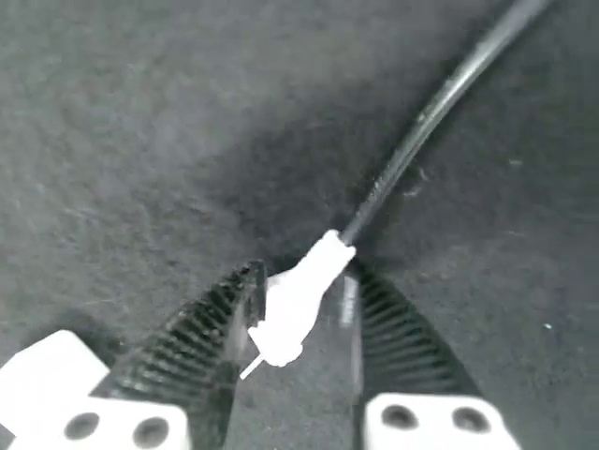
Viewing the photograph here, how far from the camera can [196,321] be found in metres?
0.102

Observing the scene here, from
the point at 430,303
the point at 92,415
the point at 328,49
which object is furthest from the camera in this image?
the point at 430,303

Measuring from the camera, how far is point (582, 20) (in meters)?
0.091

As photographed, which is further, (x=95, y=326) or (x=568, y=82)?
(x=95, y=326)

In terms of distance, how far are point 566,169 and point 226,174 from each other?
0.278 ft

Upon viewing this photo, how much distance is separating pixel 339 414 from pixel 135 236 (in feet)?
0.288

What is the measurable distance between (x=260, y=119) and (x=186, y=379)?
6.3 centimetres

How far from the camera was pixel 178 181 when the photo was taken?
11.6 cm

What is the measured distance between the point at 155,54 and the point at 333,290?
7.7 centimetres

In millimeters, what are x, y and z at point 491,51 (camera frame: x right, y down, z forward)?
(44, -37, 96)

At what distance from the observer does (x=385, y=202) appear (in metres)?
0.112

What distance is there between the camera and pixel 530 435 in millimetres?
137

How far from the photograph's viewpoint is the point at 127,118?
0.364ft

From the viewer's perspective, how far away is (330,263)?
0.379 ft

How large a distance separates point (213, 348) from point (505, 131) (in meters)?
0.085

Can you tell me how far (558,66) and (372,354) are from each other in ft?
0.251

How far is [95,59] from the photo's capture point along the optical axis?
0.106 m

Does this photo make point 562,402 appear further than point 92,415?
Yes

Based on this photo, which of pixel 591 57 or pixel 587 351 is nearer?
pixel 591 57

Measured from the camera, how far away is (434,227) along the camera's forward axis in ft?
0.372

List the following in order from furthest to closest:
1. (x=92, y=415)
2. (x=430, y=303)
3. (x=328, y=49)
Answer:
(x=430, y=303) → (x=328, y=49) → (x=92, y=415)

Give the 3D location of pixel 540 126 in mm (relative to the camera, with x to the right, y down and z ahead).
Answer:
(58, -22, 101)

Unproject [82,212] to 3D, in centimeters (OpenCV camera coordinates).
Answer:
(-6.1, -0.2, 12.3)
